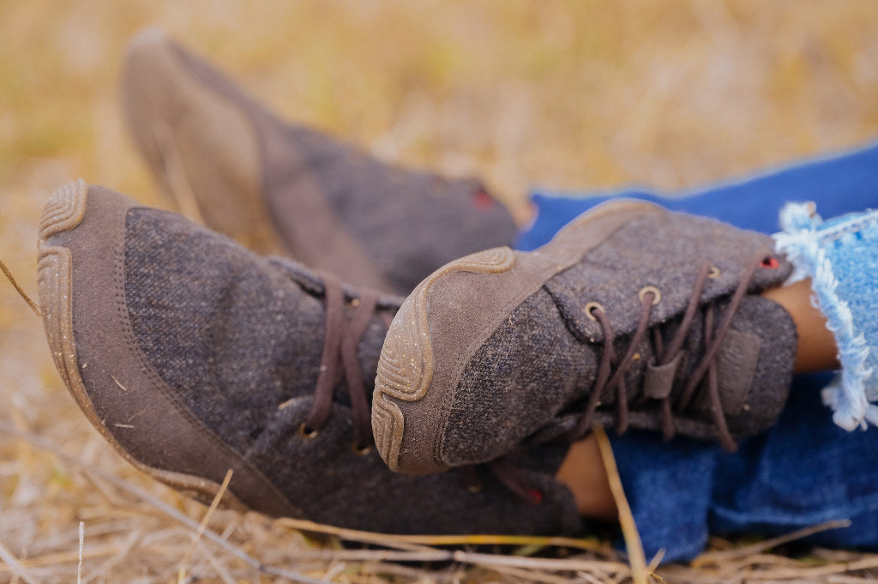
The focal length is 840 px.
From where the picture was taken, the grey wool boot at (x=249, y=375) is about 27cm away.
